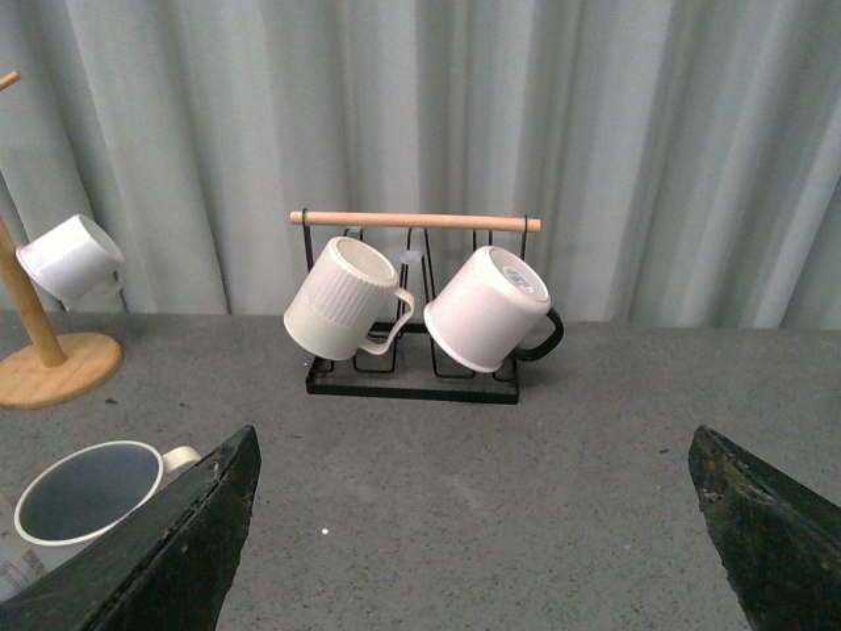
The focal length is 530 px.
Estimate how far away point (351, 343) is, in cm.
51.3
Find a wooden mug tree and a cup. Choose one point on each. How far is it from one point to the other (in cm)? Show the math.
Wooden mug tree: pixel (57, 368), depth ≈ 58.0 cm
Cup: pixel (348, 285), depth ≈ 47.0 cm
Gap across the image ≈ 35.3 cm
Depth gap = 58.0 - 47.0 = 11.0 cm
Distance = √(gap across the image² + depth gap²) = √(35.3² + 11.0²) = 37.0 cm
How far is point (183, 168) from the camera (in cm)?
60.1
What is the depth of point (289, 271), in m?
0.664
